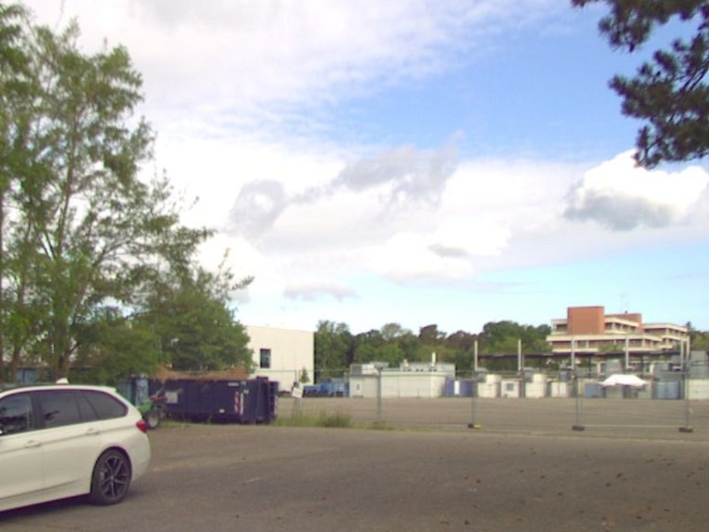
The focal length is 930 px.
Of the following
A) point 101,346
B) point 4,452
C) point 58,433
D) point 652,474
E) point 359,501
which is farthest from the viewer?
point 101,346

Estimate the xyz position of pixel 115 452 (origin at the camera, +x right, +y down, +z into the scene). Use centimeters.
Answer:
(-290, 218, 1086)

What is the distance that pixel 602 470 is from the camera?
14.0 m

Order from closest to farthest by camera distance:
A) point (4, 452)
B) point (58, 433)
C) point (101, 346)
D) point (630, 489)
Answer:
point (4, 452) < point (58, 433) < point (630, 489) < point (101, 346)

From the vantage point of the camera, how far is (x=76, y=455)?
9.98 meters

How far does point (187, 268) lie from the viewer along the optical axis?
24281 millimetres

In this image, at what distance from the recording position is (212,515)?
9813 millimetres

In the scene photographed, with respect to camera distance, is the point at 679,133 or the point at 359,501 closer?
the point at 679,133

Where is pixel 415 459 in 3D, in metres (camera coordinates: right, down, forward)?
(1.00, 3.20, 15.83)

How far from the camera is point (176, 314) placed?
23829mm

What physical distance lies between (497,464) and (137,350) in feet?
30.0

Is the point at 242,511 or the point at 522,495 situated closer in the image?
the point at 242,511

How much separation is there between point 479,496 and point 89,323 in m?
14.3

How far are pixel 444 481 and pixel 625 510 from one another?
2.91m

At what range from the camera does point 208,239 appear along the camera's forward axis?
23259 millimetres

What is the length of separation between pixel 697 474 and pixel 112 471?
8055 millimetres

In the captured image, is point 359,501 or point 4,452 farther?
point 359,501

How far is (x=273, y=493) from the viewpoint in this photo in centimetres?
1167

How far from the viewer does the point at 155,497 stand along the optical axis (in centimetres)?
1122

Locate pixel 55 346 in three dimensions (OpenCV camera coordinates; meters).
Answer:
(-7.61, 1.95, 22.86)

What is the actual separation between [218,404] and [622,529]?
24.4 meters

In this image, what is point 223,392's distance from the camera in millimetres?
32284

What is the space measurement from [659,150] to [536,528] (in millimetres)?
3884
